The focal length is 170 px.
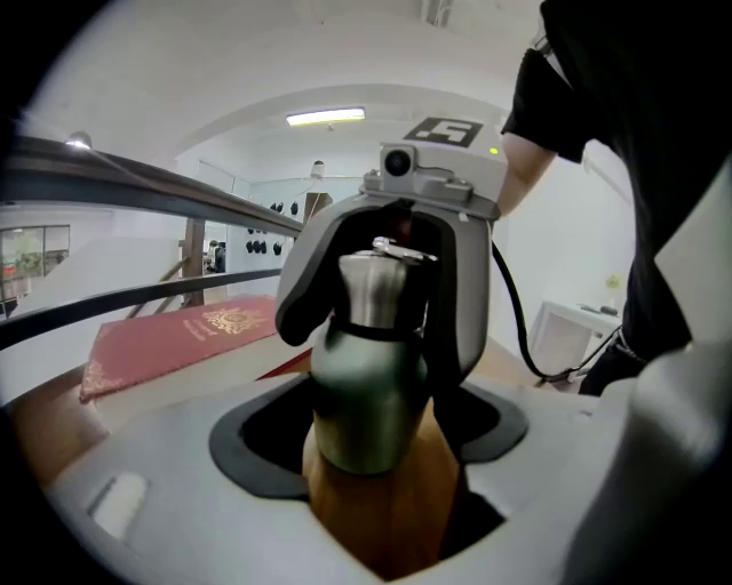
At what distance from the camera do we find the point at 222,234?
270.4 centimetres

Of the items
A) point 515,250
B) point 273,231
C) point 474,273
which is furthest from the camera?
point 515,250

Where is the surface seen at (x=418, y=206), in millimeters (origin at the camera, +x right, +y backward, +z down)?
(31, -101, -54)

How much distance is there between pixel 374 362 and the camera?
0.08 metres

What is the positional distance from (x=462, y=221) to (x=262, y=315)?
0.24 m

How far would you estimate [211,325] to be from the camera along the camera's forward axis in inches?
6.12

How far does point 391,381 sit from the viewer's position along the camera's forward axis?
0.257ft

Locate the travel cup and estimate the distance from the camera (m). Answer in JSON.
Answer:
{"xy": [363, 400], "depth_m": 0.079}

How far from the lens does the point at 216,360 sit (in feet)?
0.35

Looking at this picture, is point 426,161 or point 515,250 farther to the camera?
point 515,250

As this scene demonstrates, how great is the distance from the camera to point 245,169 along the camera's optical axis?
8.394 ft

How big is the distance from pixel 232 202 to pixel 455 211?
526 mm

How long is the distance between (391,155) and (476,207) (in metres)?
0.06

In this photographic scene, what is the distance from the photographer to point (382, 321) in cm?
8.2

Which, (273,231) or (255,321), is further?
(273,231)

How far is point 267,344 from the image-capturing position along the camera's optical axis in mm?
155

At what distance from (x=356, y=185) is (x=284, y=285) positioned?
3335 mm

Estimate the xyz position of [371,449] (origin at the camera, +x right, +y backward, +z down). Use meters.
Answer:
(0.002, -0.084, 0.099)
